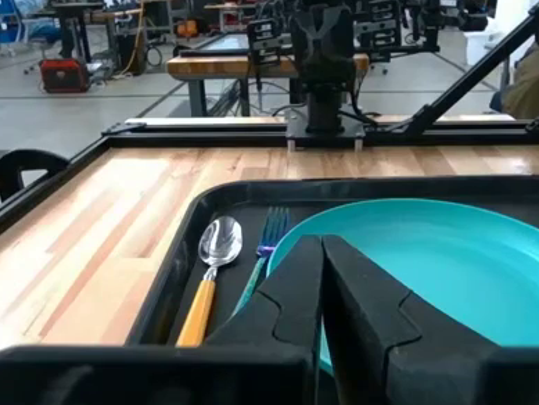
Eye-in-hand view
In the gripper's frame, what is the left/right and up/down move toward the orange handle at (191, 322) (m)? Left 0.080 m and down 0.162 m.
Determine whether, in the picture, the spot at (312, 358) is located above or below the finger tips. Below.
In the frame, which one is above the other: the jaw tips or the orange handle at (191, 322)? The jaw tips.
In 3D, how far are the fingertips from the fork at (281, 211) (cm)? 40.4 cm.
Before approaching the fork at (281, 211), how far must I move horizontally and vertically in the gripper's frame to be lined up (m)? Left 0.013 m and down 0.155 m.
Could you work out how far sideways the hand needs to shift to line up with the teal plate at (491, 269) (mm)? Right 170 mm.
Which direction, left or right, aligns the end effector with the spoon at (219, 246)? Left.
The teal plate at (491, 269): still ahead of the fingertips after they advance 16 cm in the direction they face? Yep.
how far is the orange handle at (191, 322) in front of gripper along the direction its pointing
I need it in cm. 18.4 cm.
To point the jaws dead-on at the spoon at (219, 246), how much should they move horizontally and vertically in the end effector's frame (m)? Left 0.074 m and down 0.158 m.
